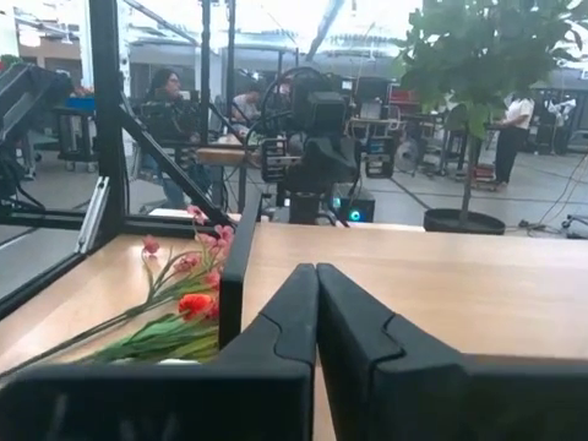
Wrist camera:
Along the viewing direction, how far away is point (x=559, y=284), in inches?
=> 11 inches.
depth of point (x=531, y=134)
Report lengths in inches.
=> 180 inches.
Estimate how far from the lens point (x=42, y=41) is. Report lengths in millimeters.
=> 4013 millimeters.
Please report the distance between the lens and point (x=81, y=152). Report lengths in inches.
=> 160 inches.
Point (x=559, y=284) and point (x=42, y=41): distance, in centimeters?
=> 505 centimeters.
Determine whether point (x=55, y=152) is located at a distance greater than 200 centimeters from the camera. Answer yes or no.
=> Yes.
